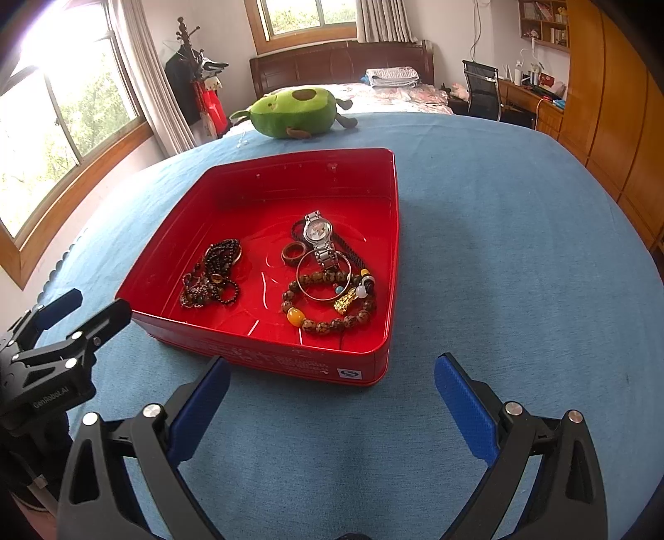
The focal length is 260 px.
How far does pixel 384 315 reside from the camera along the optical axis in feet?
0.682

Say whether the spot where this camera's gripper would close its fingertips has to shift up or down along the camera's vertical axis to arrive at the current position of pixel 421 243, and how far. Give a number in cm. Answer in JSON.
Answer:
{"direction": "up", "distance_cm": 7.8}

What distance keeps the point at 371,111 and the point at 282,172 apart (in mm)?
1564

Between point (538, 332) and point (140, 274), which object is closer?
point (538, 332)

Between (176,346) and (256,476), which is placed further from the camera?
(176,346)

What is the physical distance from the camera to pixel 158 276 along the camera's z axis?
0.241 metres

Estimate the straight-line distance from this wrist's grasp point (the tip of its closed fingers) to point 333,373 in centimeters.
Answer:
3.5

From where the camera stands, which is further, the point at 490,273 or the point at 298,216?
the point at 298,216

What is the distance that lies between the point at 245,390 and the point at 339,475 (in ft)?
0.329

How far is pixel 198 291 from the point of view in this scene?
243mm

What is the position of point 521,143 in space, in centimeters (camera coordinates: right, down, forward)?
(41.9, -30.9, 38.0)

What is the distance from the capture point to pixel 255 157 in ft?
1.450

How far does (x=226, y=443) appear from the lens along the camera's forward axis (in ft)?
0.529

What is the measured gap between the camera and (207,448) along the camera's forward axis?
6.24 inches

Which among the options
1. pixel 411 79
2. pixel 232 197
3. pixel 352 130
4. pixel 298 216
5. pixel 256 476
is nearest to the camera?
pixel 256 476

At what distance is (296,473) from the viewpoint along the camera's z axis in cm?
14.5

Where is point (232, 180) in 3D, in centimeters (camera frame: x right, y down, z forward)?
(-13.7, -14.2, 31.3)

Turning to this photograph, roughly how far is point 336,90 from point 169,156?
152.0 centimetres

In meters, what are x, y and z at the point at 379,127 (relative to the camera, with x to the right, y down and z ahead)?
(0.099, -0.322, 0.448)

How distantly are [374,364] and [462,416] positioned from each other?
68mm

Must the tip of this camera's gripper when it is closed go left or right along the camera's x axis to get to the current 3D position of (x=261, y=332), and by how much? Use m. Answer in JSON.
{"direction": "left", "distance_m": 0.063}

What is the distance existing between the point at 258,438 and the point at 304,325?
0.327 feet

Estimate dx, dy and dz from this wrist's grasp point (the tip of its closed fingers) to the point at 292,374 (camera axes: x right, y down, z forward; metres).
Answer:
(-0.030, 0.031, 0.051)

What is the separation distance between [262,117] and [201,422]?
535 millimetres

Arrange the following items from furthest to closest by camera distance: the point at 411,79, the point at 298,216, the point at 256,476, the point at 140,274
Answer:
the point at 411,79 → the point at 298,216 → the point at 140,274 → the point at 256,476

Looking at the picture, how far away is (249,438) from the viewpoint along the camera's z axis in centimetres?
16.3

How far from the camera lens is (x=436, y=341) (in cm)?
18.9
